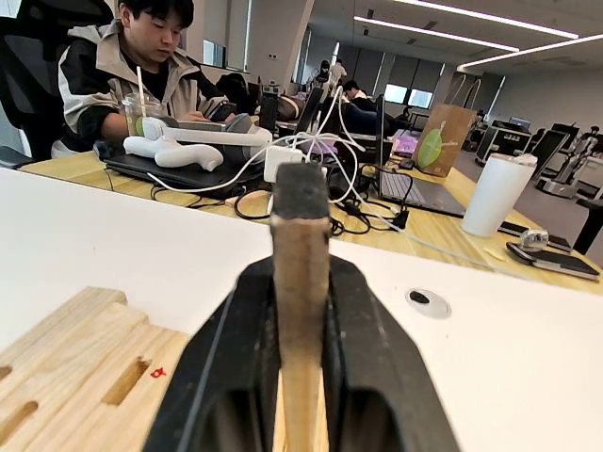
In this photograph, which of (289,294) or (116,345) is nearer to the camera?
(289,294)

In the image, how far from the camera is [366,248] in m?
0.48

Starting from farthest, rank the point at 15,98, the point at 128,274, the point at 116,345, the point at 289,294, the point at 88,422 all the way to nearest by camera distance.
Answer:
1. the point at 15,98
2. the point at 128,274
3. the point at 116,345
4. the point at 88,422
5. the point at 289,294

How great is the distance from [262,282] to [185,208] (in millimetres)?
462

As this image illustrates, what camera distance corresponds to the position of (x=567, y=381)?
11.75 inches

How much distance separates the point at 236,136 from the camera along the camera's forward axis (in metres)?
0.66

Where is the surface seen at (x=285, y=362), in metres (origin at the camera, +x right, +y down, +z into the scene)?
(-0.004, 0.034, 0.080)

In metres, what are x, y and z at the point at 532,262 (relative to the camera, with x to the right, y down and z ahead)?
(0.446, 0.038, 0.552)

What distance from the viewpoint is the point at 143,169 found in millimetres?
575

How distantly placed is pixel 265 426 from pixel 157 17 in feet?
3.94

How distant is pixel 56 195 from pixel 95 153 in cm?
26.7

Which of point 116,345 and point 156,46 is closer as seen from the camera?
point 116,345

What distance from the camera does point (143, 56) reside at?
0.97 meters

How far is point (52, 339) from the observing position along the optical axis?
218mm

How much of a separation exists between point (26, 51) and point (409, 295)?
1.38 m

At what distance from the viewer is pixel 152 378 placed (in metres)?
0.20

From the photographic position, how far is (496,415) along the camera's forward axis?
251 millimetres

